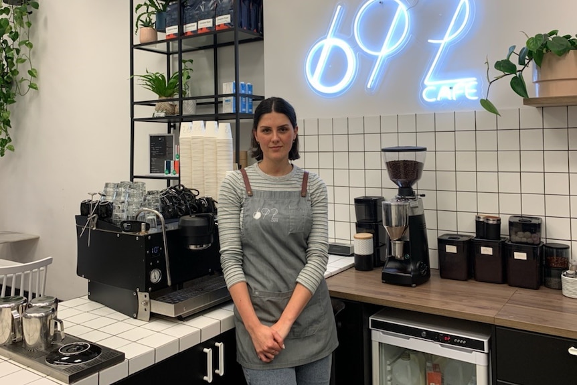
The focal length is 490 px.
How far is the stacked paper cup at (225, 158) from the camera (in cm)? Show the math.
Endpoints: (226, 122), (217, 194)
Actual span ≈ 35.9 cm
Span in the image = √((226 − 217)² + (194 − 122)²) = 73 px
Distance = focal length × actual span ÷ span in the image = 490 × 35.9 ÷ 73 = 241.0 cm
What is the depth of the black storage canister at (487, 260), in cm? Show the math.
Endpoints: (489, 239), (489, 283)
Actual span ≈ 20.0 cm
Span in the image = 283 − 239 = 44 px
Distance = focal length × actual span ÷ span in the image = 490 × 20.0 ÷ 44 = 222.7 cm
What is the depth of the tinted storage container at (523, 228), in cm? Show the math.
Endpoints: (508, 229), (541, 229)
Actual span ≈ 15.0 cm
Span in the image = 541 − 508 = 33 px
Distance = focal length × actual span ÷ span in the image = 490 × 15.0 ÷ 33 = 222.7 cm
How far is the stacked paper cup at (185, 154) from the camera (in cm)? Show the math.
Endpoints: (185, 122), (185, 186)
Actual span ≈ 32.8 cm
Span in the image = 186 − 122 = 64 px
Distance = focal length × actual span ÷ span in the image = 490 × 32.8 ÷ 64 = 251.1 cm
